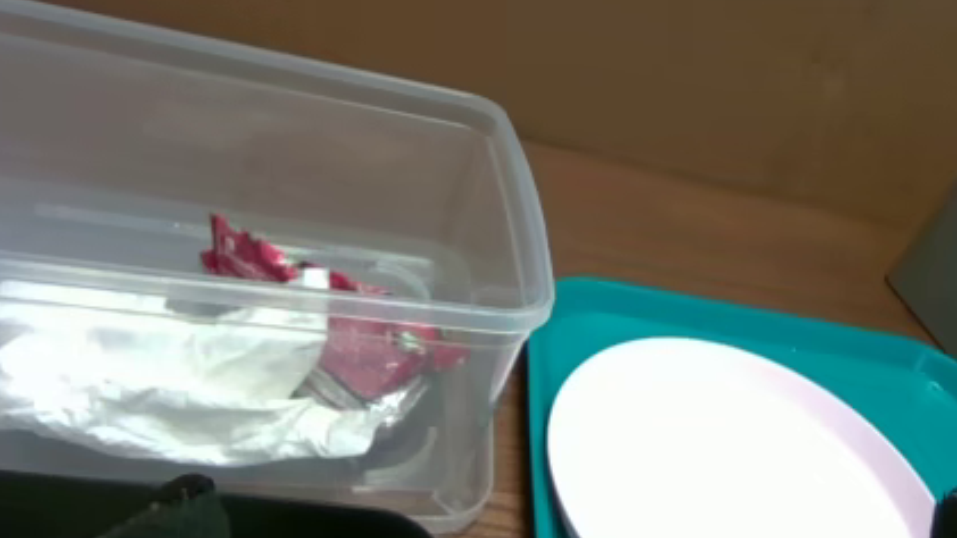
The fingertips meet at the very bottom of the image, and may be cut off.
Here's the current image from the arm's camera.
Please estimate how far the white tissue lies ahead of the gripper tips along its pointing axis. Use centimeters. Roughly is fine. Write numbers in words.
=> thirteen centimetres
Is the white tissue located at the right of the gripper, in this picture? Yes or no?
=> no
